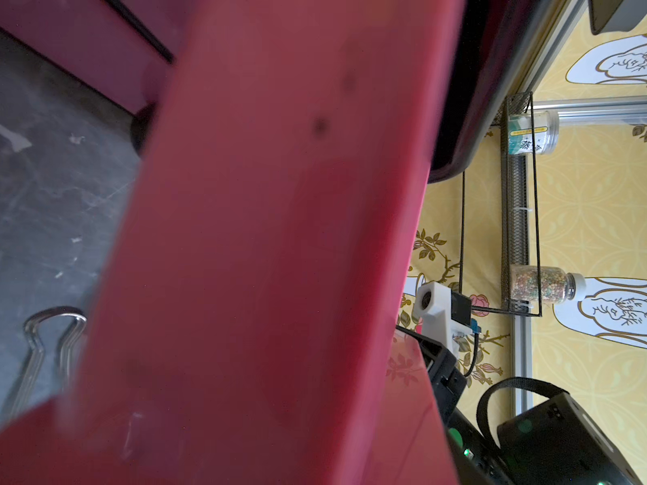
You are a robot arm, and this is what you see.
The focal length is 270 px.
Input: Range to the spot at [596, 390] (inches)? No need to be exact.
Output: 21 in
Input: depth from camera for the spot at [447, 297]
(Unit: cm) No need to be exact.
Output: 27 cm
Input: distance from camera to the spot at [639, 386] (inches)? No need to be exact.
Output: 21 in
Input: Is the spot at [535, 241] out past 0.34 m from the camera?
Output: Yes
